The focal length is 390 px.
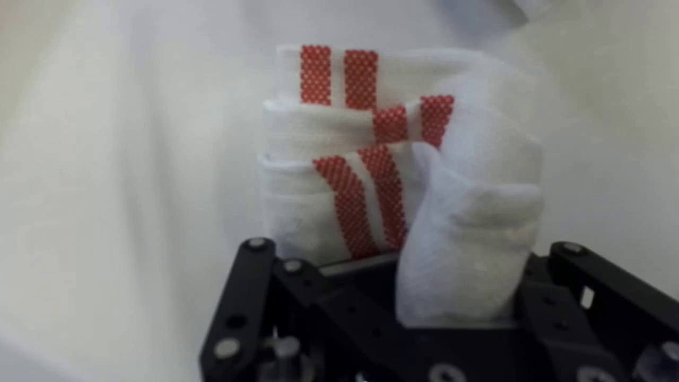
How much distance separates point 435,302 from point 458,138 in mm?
48

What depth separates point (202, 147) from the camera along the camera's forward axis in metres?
0.171

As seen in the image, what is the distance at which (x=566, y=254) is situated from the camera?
126mm

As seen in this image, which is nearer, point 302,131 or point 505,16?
point 302,131

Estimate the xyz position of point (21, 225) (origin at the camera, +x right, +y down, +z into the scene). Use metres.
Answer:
(-0.142, 0.015, 0.174)

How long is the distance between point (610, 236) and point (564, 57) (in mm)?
78

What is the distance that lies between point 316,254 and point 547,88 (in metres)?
0.120

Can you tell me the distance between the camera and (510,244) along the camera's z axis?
0.354 ft

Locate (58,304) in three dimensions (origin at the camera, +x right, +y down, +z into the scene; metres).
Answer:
(-0.125, 0.050, 0.174)

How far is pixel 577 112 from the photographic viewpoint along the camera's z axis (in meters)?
0.165

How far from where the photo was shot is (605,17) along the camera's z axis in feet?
0.538

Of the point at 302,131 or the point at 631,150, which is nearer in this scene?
the point at 302,131

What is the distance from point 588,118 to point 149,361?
21.7 centimetres

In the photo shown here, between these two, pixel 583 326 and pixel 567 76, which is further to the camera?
pixel 567 76

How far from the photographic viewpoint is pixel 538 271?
11.7cm

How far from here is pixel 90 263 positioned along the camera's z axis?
0.568ft

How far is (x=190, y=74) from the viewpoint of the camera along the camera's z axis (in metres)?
0.171

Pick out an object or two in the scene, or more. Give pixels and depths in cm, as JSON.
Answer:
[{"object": "towel", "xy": [469, 254], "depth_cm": 10.7}]
